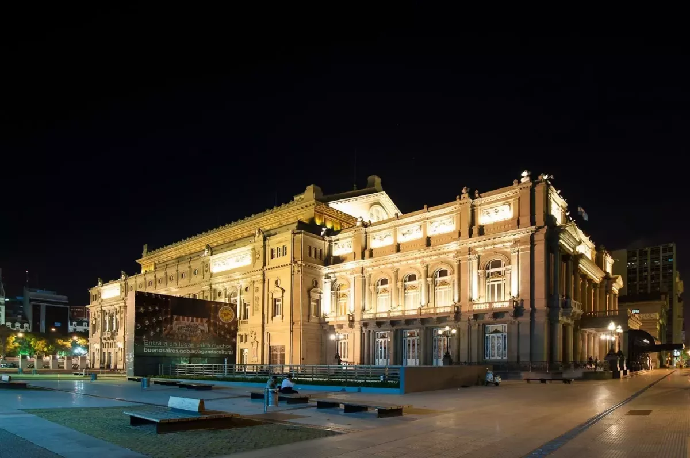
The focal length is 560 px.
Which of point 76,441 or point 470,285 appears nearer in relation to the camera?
point 76,441

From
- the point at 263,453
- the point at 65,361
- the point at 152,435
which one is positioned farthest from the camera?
the point at 65,361

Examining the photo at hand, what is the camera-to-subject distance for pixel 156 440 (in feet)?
47.3

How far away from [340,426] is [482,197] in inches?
1538

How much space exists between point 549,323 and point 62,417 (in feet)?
129

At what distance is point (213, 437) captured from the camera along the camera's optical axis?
589 inches

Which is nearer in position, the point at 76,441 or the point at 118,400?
the point at 76,441

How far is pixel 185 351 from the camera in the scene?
48000 mm

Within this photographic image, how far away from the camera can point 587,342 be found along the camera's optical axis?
57812 mm

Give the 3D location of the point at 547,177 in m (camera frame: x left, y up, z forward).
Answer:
(-18.04, 4.55, 49.56)

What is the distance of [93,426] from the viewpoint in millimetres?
16734

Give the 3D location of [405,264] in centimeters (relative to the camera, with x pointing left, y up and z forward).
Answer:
(-625, -365, 5788)

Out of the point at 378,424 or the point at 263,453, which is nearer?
the point at 263,453

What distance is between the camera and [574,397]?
1041 inches

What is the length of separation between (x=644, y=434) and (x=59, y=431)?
1583 cm

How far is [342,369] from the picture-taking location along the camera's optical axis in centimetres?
3569

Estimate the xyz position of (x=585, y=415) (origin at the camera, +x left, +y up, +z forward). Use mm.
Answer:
(-8224, -6387, 19031)

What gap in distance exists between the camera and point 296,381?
35.9 metres

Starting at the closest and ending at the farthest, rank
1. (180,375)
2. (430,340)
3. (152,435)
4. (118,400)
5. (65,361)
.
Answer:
(152,435) < (118,400) < (180,375) < (430,340) < (65,361)

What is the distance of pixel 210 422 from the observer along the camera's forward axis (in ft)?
54.2

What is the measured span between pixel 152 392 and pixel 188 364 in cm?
1743

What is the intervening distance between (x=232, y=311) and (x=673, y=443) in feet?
145

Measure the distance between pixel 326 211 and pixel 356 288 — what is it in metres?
13.3
